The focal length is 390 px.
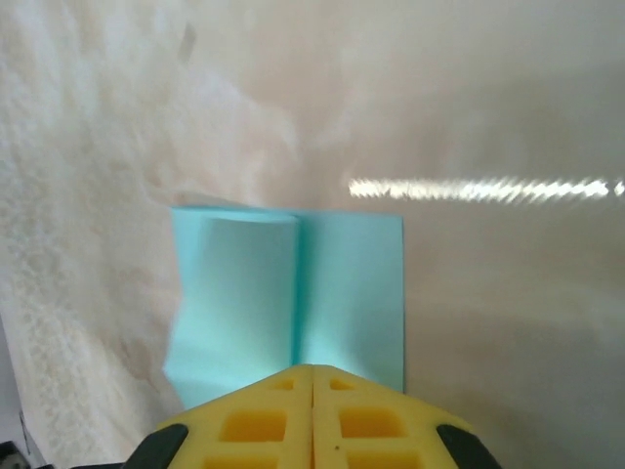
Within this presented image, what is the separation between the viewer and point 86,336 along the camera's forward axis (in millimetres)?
264

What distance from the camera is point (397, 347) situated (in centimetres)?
9.2

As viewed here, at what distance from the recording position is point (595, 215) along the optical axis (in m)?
0.061

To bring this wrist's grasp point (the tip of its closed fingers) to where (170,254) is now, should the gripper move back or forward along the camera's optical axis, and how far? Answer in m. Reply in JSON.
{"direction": "forward", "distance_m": 0.066}

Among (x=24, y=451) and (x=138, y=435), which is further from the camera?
(x=24, y=451)

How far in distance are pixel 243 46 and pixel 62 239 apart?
221 mm

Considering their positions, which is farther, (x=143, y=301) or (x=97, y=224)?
(x=97, y=224)

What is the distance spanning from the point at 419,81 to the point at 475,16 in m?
0.014

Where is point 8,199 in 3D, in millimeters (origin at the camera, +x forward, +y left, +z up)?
(359, 288, 37)

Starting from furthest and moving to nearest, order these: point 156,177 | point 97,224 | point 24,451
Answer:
point 24,451
point 97,224
point 156,177

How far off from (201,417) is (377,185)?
0.059m

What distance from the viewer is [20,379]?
1.652 feet

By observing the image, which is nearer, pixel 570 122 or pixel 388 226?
pixel 570 122

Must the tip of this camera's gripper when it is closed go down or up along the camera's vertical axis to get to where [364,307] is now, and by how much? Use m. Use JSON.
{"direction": "up", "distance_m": 0.018}

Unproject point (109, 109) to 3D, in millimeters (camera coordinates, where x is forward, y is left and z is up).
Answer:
(174, 93, 59)

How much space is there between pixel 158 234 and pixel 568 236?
147mm

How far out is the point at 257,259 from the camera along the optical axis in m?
0.108

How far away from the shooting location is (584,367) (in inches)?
2.60

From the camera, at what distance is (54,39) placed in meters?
0.206

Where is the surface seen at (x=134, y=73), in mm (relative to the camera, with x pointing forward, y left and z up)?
(153, 72, 66)

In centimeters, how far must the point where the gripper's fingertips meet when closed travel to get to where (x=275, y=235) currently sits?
4.0

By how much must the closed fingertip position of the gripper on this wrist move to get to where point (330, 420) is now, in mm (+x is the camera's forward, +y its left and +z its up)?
(-28, -2, 4)

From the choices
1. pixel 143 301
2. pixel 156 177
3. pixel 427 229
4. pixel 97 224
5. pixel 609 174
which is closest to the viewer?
pixel 609 174

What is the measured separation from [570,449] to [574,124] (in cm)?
5.8

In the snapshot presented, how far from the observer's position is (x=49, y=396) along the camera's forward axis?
15.51 inches

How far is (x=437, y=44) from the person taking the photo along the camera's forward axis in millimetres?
73

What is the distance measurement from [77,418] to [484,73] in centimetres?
39.6
